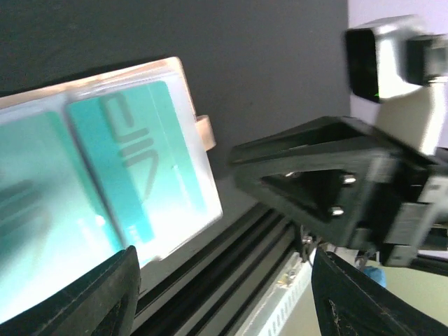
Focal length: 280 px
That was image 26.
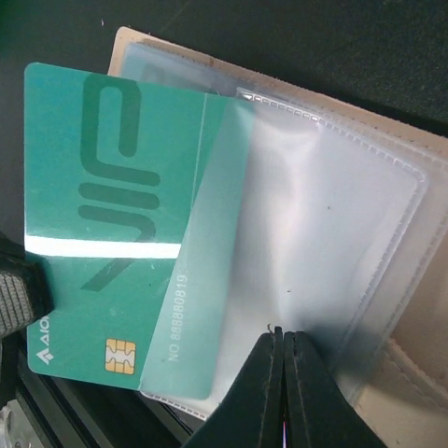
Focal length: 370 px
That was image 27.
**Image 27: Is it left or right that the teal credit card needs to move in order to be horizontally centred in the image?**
right

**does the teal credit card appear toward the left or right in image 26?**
left

